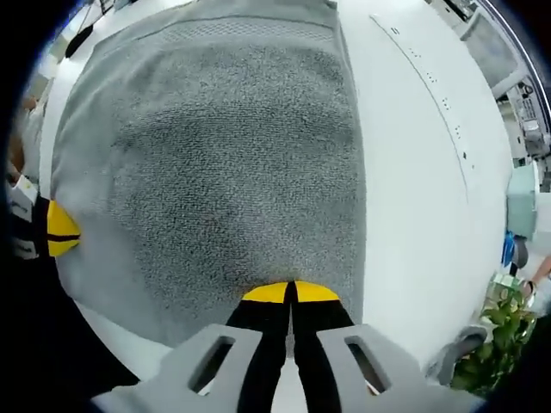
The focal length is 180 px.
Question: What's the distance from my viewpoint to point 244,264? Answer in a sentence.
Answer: The camera sees point 244,264 at a depth of 10.6 centimetres.

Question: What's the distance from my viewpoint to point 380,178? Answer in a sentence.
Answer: The camera sees point 380,178 at a depth of 12.4 centimetres.

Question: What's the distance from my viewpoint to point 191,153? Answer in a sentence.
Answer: The camera sees point 191,153 at a depth of 9.7 centimetres.

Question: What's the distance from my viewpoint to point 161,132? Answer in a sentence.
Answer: The camera sees point 161,132 at a depth of 9.4 centimetres.

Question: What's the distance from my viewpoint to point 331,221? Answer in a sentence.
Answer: The camera sees point 331,221 at a depth of 11.6 centimetres.

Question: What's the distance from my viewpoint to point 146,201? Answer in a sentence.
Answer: The camera sees point 146,201 at a depth of 9.4 centimetres.

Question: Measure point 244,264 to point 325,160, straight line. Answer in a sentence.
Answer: The distance of point 244,264 from point 325,160 is about 8.3 centimetres.

